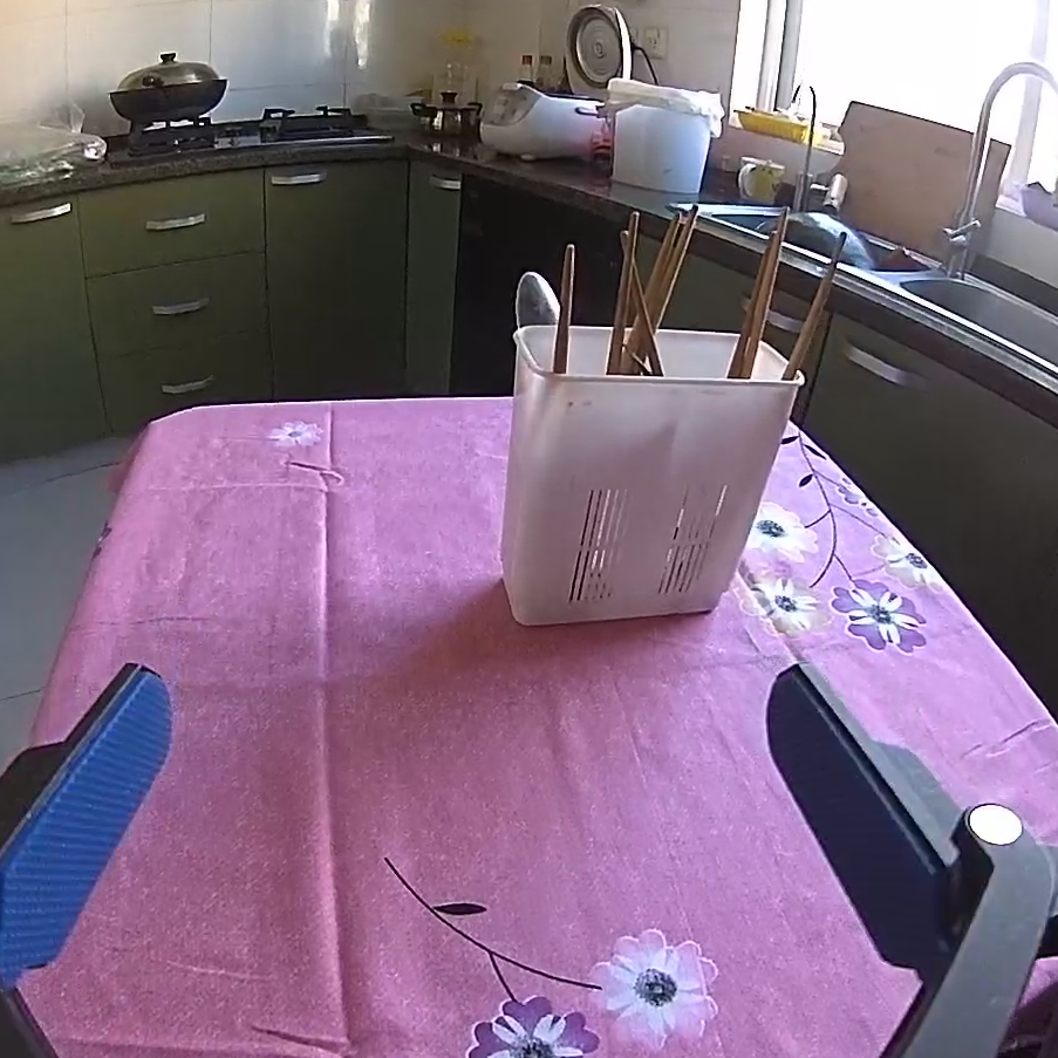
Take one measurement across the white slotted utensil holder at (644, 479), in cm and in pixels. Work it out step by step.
True size ≈ 16.4 cm
Edge pixels: (638, 618), (658, 330)
Size in pixels = sqrt((658 - 638)^2 + (618 - 330)^2) = 289 px
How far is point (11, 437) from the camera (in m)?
1.615
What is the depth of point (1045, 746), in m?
0.311
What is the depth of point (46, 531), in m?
1.542
